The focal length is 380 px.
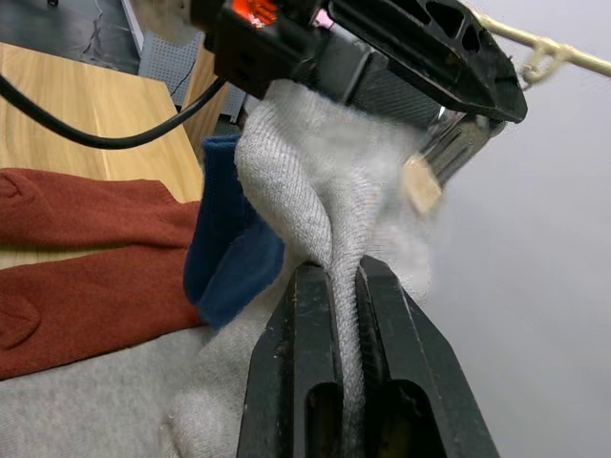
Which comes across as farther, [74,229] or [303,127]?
[74,229]

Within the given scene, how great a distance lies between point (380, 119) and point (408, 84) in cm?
1.5

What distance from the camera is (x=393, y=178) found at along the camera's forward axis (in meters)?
0.115

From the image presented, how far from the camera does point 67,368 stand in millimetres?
226

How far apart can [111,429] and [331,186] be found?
210 millimetres

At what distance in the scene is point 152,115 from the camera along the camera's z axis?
1.538 ft

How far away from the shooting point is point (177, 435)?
0.102 meters

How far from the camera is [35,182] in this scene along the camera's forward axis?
30.2cm

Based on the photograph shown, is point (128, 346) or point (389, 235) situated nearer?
point (389, 235)

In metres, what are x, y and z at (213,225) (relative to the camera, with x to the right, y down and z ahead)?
(-0.054, 0.000, 0.218)

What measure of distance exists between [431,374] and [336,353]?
0.051 ft

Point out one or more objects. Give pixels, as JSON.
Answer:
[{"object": "blue sock", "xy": [229, 247]}]

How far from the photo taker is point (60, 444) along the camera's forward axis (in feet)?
0.655

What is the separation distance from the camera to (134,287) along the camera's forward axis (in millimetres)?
281

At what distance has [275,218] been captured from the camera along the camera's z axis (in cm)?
9.5

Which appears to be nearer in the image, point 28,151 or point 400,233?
point 400,233

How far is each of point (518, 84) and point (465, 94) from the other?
1.10 inches

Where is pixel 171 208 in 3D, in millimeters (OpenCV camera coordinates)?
(-129, -16, 357)
